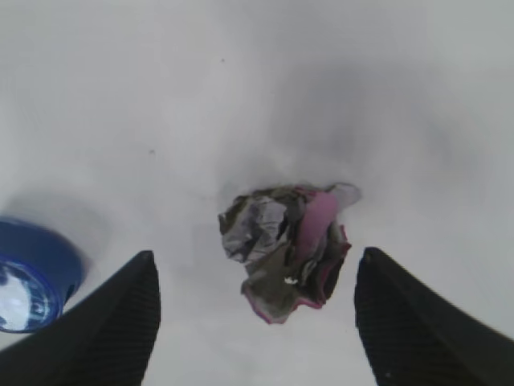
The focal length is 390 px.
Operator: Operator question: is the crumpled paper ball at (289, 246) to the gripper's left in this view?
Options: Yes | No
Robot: No
